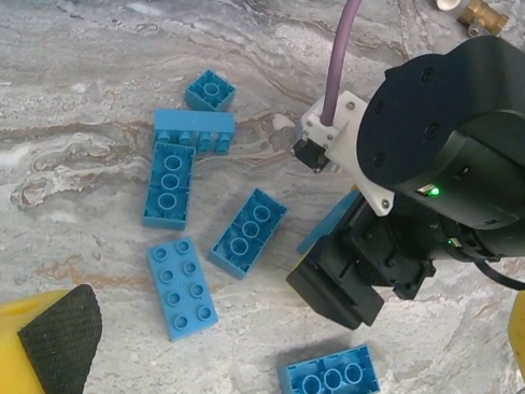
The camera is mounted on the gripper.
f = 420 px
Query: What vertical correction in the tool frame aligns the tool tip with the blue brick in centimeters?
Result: down: 19.5cm
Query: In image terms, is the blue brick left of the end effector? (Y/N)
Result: N
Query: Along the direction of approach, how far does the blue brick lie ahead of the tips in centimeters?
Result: approx. 12.8cm
